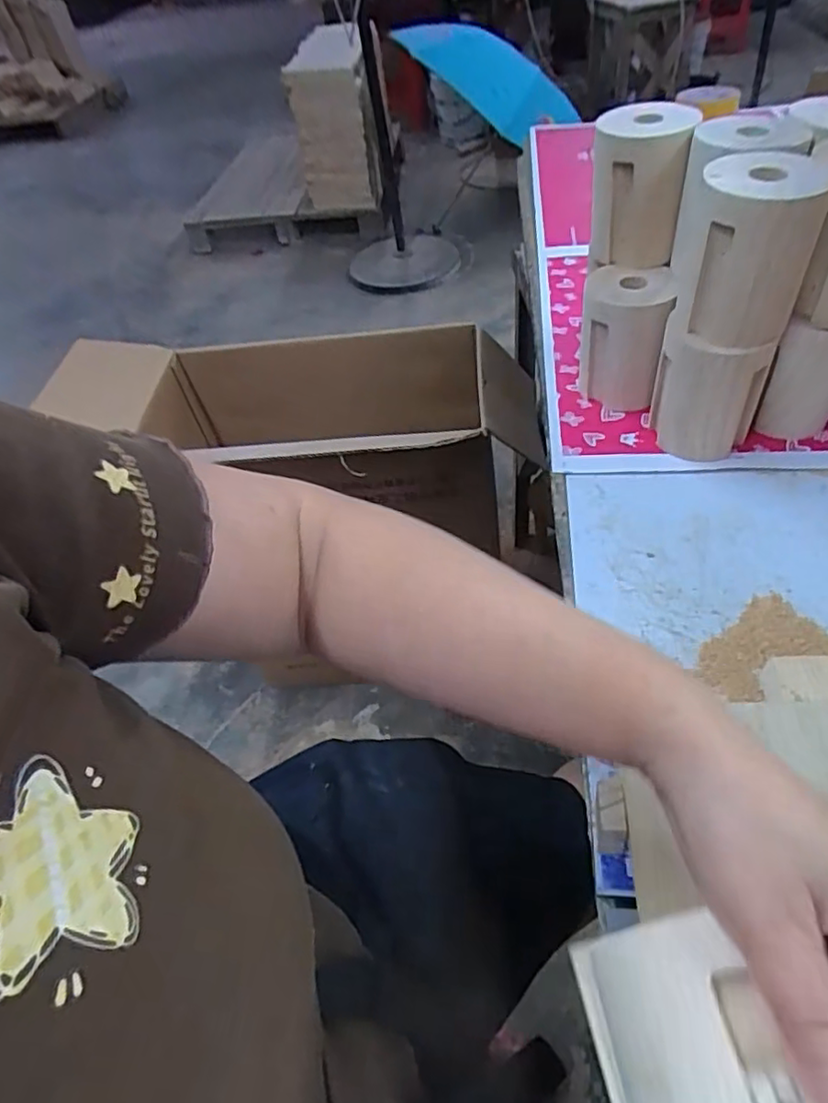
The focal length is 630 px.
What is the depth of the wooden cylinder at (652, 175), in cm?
53.3
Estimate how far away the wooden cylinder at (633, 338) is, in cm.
55.3
